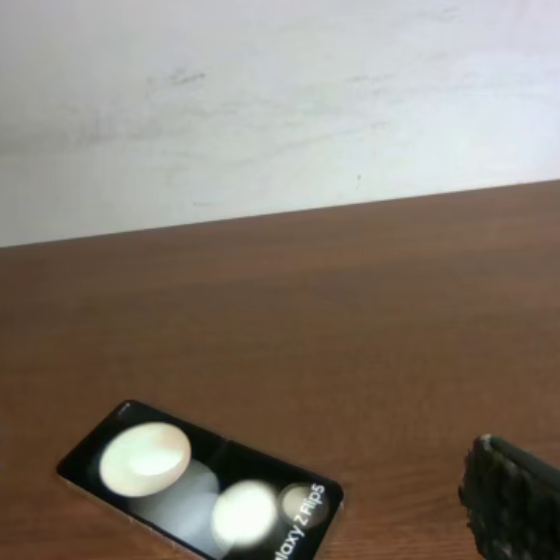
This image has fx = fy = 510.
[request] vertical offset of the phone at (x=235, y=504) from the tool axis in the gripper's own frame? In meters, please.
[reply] Shift 0.16 meters down.
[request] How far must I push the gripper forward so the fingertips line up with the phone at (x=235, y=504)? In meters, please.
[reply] About 0.12 meters, forward only.
